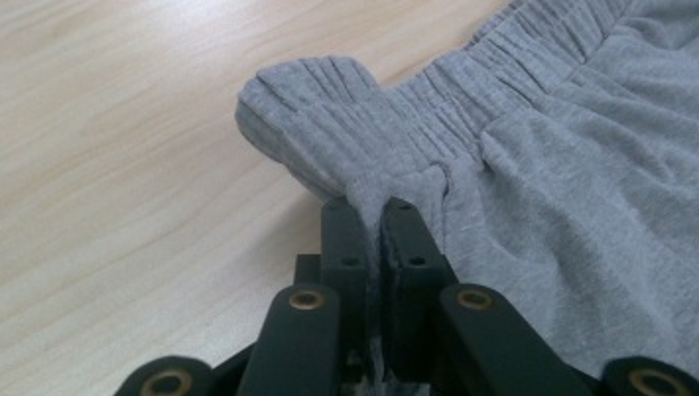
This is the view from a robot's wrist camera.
- what is distance of point (x=219, y=209) to the camera
Measure in millimetres.
= 176
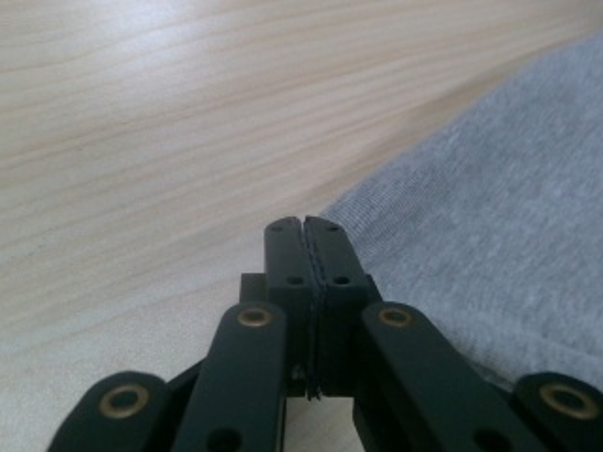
- what is distance of point (x=114, y=144) to the camera
Measure in millimetres.
= 131
